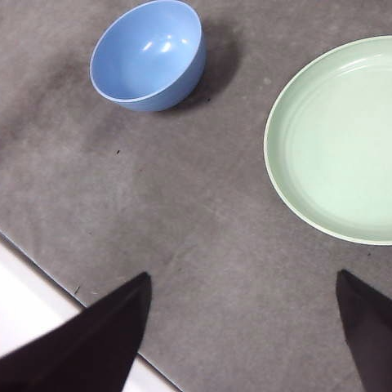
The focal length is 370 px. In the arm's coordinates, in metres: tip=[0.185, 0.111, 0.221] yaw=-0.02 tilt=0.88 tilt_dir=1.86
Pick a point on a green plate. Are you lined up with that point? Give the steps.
Green plate: at (383, 139)
Going straight down, the gripper lands at: (328, 336)
Offset right in the image ≈ 0.066 m
Offset up in the image ≈ 0.167 m
Image right, in the arm's axes = (cos(yaw), sin(yaw)) = (cos(-0.02), sin(-0.02)) = (1.000, -0.020)
Image up, in the arm's axes = (-sin(yaw), cos(yaw)) = (0.020, 1.000)
Move = offset right · image right + offset up · image up = 0.066 · (1.000, -0.020) + 0.167 · (0.020, 1.000) = (0.069, 0.166) m
Target = tip + move = (0.185, 0.111) + (0.069, 0.166) = (0.254, 0.277) m
Distance to move = √(0.069² + 0.166²) = 0.180 m
Lined up (within 0.02 m)? 0.180 ≥ 0.02, so no
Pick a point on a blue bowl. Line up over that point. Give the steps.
Blue bowl: at (149, 55)
Going straight down, the gripper lands at: (328, 336)
Offset right in the image ≈ -0.181 m
Offset up in the image ≈ 0.320 m
Image right, in the arm's axes = (cos(yaw), sin(yaw)) = (cos(-0.02), sin(-0.02)) = (1.000, -0.020)
Image up, in the arm's axes = (-sin(yaw), cos(yaw)) = (0.020, 1.000)
Move = offset right · image right + offset up · image up = -0.181 · (1.000, -0.020) + 0.320 · (0.020, 1.000) = (-0.175, 0.324) m
Target = tip + move = (0.185, 0.111) + (-0.175, 0.324) = (0.010, 0.435) m
Distance to move = √((-0.175)² + 0.324²) = 0.368 m
Lined up already (within 0.02 m)? 0.368 ≥ 0.02, so no
